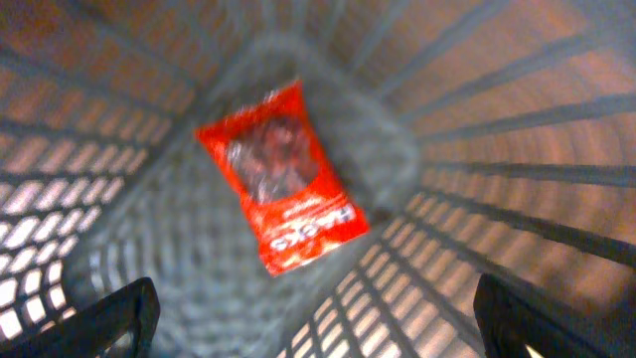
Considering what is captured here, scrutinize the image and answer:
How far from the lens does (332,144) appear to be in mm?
338

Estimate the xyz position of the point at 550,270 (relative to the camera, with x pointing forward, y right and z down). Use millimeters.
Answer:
(161, 117, 46)

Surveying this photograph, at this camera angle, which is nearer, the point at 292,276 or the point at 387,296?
the point at 387,296

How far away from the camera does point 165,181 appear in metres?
0.33

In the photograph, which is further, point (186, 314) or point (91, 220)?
point (186, 314)

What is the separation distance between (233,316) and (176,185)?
0.504 feet

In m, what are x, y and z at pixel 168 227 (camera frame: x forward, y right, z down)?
(0.335, -0.157, 0.049)

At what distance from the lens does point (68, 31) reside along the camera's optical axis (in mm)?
155

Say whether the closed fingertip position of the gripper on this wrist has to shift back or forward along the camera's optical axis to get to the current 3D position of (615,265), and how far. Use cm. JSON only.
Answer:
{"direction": "forward", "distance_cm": 4.3}

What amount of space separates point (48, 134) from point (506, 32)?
0.832 feet

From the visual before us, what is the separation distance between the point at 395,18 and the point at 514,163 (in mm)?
123

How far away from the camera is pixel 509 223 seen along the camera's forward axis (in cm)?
20.3

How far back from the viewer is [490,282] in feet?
0.30

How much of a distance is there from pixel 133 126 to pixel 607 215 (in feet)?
1.02

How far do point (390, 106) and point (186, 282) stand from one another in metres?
0.28

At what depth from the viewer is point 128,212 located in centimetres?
33.0

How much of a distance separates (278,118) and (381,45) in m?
0.12

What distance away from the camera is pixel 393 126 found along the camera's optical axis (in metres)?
0.34

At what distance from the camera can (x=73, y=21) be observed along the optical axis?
0.15 m

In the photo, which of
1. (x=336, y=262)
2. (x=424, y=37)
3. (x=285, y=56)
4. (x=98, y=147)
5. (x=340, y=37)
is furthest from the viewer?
(x=336, y=262)

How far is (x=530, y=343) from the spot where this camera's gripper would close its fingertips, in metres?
0.05

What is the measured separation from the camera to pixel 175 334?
1.141 feet

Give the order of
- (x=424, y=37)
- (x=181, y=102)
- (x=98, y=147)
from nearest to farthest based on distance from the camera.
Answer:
(x=424, y=37), (x=98, y=147), (x=181, y=102)

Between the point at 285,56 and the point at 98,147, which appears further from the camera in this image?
the point at 285,56

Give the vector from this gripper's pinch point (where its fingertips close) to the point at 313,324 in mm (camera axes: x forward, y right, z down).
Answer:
(227, -5, 111)

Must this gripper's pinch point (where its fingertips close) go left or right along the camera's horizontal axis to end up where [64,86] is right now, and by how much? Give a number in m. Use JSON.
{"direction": "left", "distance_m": 0.138}

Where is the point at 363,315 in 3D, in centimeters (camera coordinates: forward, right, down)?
(26.8, 3.7, 11.3)
